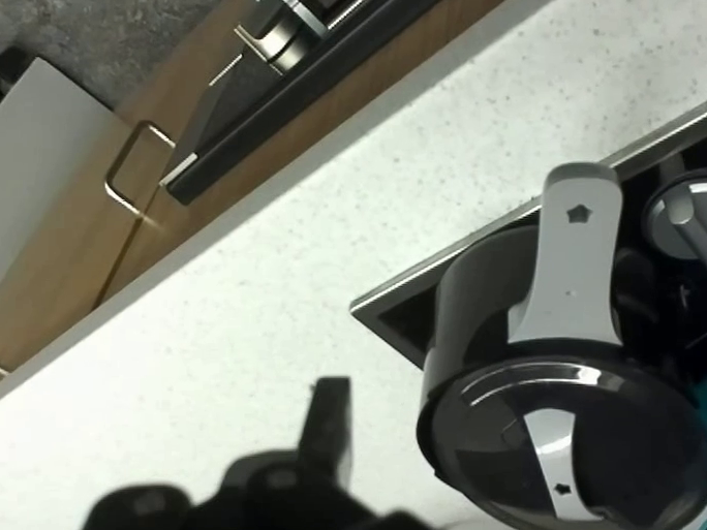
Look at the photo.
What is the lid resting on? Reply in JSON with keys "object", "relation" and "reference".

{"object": "lid", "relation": "on", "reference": "pot"}

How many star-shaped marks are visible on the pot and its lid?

There are two star-shaped marks.

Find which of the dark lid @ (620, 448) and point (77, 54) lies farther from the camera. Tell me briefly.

Point (77, 54) sits farther back.

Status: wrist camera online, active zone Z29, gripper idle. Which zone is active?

Zone Z29

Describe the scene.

A tilted view looks down on a pale speckled kitchen counter with a black, metal-edged cooktop at the right. A dark pot with a light grey handle and a lid is there, and wooden cabinet fronts and a grey floor show at the upper left. Blurry black gripper parts stick up from the bottom edge.

